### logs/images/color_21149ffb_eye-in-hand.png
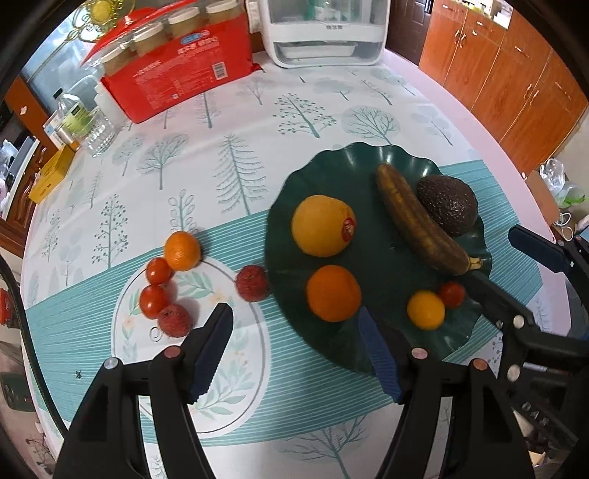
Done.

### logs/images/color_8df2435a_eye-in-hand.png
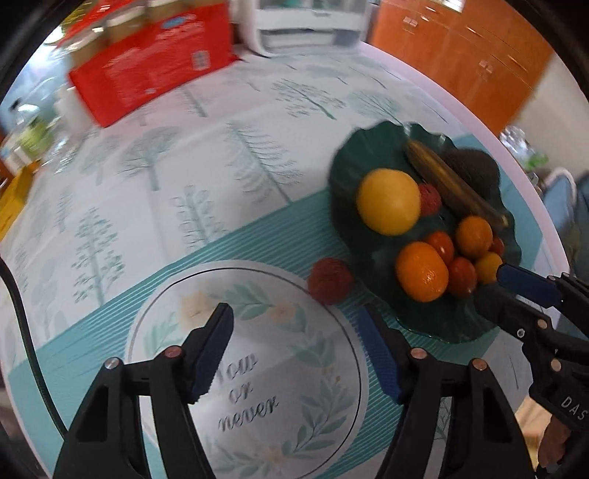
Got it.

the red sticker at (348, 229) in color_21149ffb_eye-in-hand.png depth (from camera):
182 millimetres
